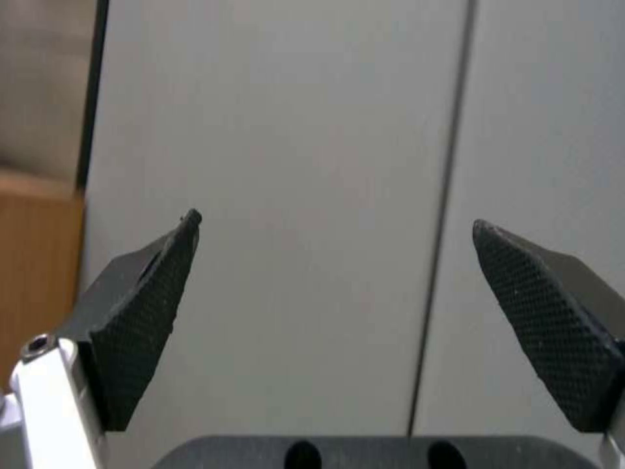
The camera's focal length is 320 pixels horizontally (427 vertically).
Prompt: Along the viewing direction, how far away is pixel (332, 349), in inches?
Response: 17.8in.

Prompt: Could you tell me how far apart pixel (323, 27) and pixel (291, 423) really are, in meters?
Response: 0.435m.

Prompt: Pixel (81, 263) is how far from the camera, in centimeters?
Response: 52.5cm.

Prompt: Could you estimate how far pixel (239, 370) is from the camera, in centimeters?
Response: 47.7cm.

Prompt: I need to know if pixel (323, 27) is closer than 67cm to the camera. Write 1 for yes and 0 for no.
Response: 1

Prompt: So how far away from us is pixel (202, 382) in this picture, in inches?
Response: 19.2in.

